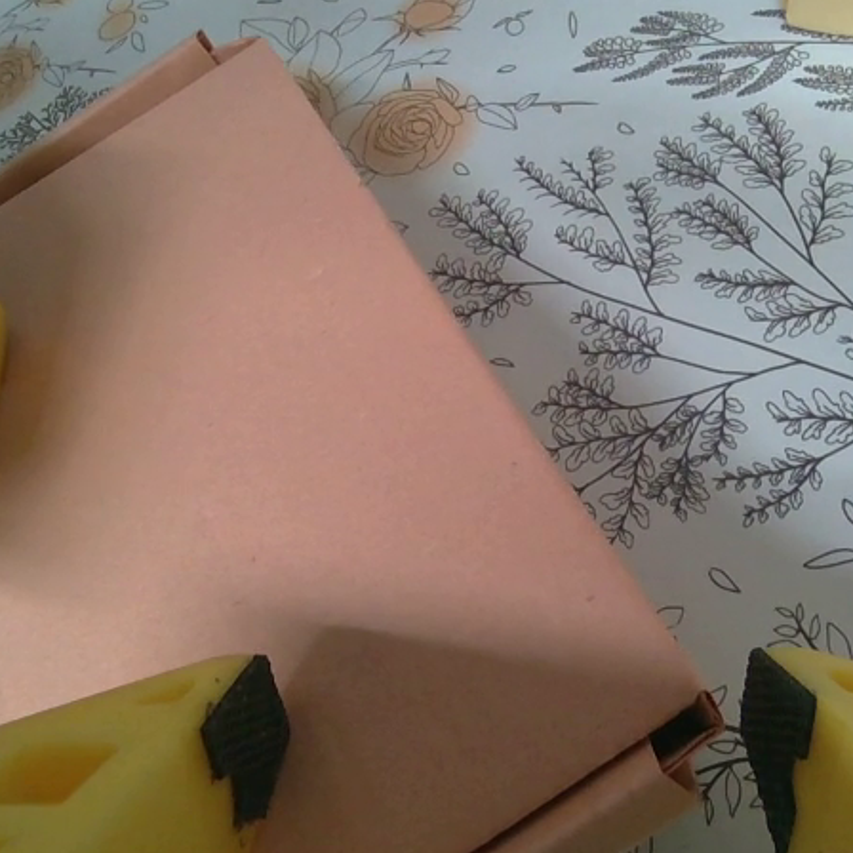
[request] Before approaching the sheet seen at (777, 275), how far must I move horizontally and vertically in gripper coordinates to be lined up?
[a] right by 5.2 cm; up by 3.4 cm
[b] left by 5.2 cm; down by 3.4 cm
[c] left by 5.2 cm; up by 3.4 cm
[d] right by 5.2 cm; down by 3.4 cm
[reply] a
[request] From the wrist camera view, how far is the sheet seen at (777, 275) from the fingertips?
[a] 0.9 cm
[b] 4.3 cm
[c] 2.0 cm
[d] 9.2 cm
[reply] d
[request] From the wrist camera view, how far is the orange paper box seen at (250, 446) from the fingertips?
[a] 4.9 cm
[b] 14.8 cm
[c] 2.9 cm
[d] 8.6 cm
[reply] a
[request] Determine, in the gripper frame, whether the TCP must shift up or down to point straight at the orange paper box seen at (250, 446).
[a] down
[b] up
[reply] b
